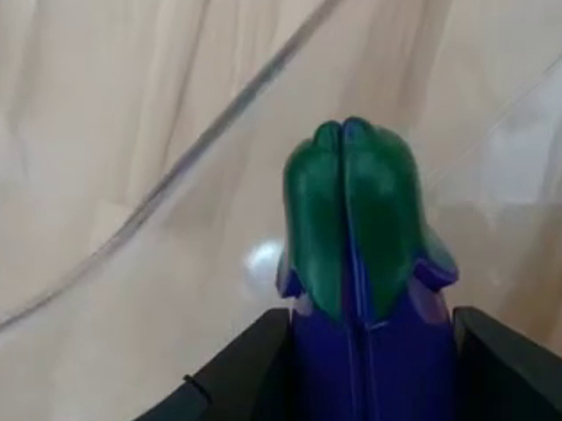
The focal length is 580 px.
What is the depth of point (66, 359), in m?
0.19
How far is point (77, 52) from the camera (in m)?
0.19
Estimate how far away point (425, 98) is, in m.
0.15
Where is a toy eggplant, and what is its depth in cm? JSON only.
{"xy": [367, 269], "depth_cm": 8.2}
